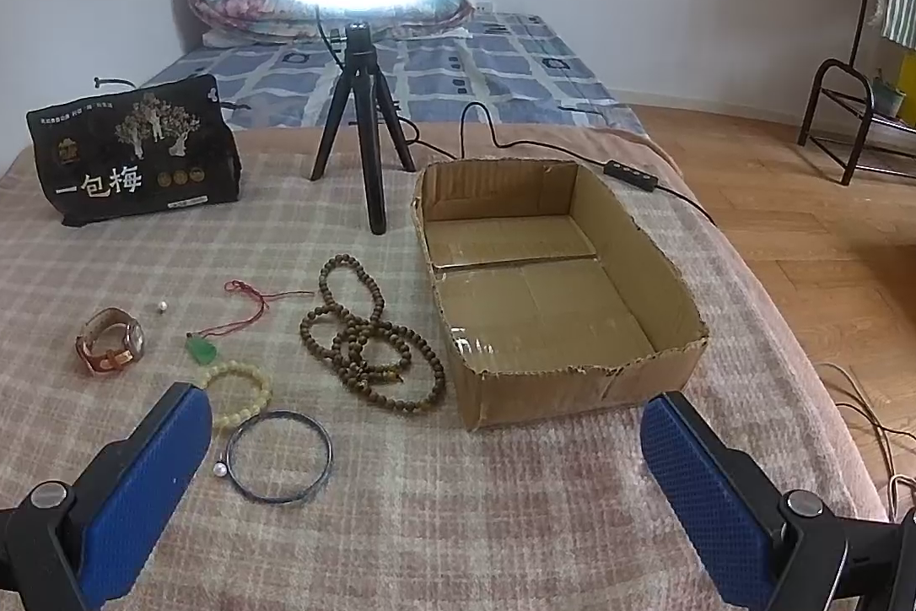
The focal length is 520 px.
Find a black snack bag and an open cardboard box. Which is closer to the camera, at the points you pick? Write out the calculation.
Black snack bag: pixel (136, 161), depth ≈ 50.1 cm
Open cardboard box: pixel (663, 258), depth ≈ 36.4 cm
Compare the depths: 36.4 < 50.1
Closer: open cardboard box
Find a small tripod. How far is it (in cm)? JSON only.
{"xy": [368, 148], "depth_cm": 50.3}
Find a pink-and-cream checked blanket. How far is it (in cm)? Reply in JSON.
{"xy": [503, 537], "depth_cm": 25.5}
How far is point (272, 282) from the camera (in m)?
0.437
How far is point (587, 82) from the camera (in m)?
0.995
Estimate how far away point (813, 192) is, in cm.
130.0
